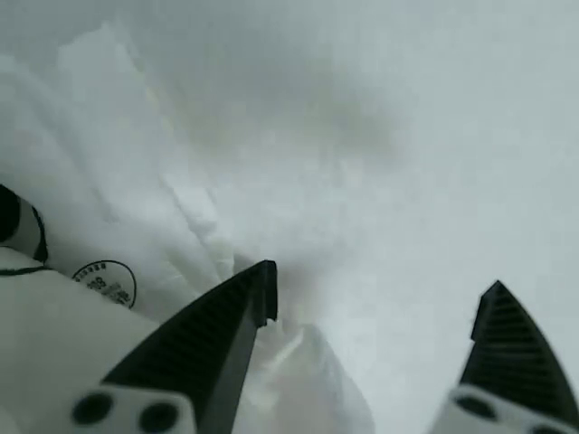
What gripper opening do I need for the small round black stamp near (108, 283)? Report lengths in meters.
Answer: around 0.017 meters
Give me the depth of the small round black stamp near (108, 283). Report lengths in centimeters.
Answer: around 18.2 centimeters
